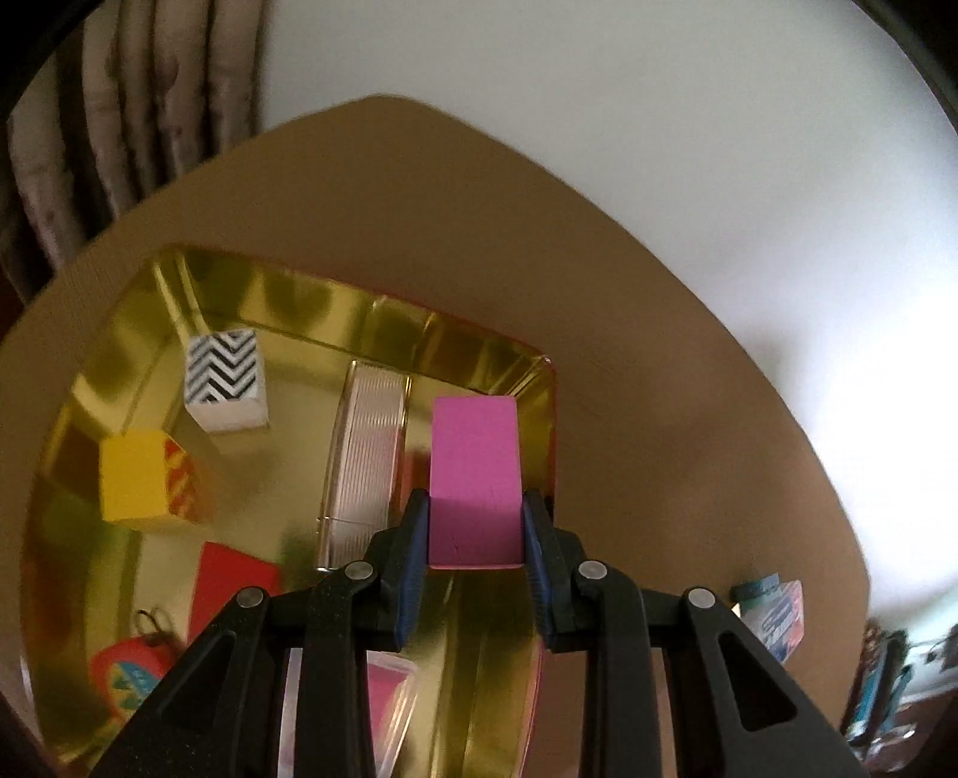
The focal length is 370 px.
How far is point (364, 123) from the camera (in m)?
0.258
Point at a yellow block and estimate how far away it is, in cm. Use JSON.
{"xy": [167, 476], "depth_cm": 9.8}
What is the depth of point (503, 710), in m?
0.102
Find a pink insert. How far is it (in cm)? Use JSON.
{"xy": [473, 471], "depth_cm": 12.0}
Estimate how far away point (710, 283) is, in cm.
30.7
